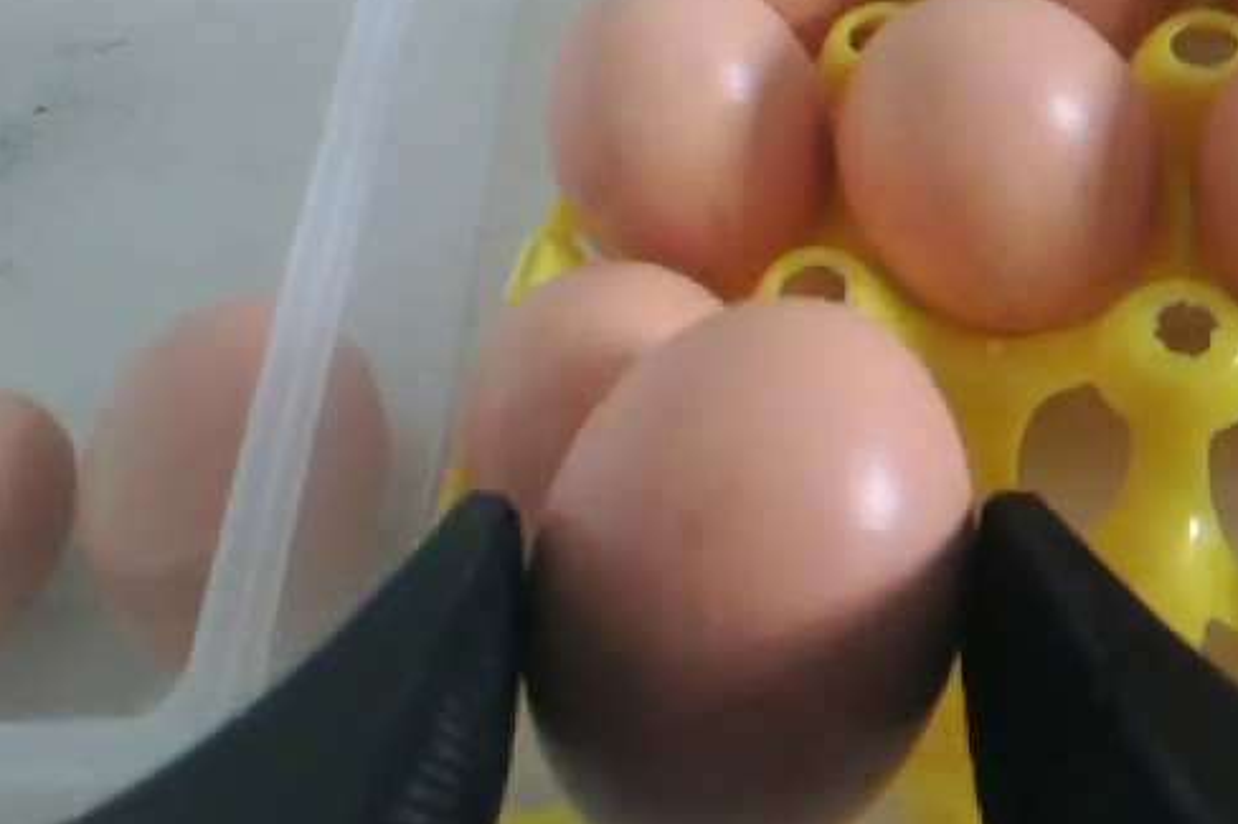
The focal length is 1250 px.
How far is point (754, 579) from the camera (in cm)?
10.2
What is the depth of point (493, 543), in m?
0.104
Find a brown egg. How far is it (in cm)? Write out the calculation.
Location: (749, 571)
Endpoints: (533, 562), (956, 611)
Apparent span = √((956 − 533)² + (611 − 562)²) = 426 px
Actual span ≈ 3.7 cm
Distance = focal length × actual span / apparent span = 1250 × 3.7 / 426 = 10.9 cm
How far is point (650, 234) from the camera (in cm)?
17.8
